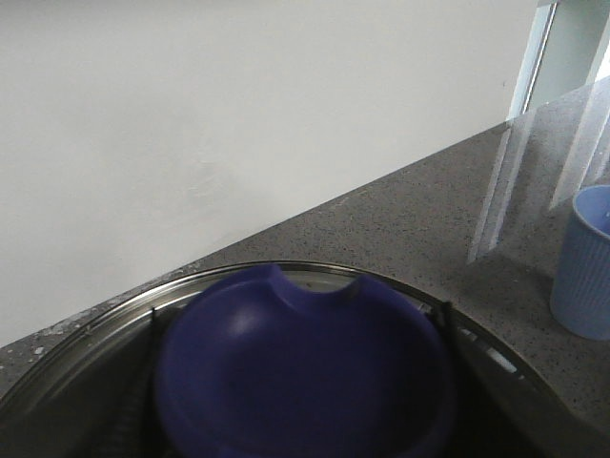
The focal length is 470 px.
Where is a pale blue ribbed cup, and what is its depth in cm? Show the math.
Location: (581, 286)
Opposite edges: (579, 192), (579, 335)
Size in the image = 335 - 192 = 143 px
Real size ≈ 11.3 cm
Depth = focal length · real size / size in the image = 470 · 11.3 / 143 = 37.1 cm
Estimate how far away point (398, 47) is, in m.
0.494
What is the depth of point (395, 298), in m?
0.096
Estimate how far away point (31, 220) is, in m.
0.341
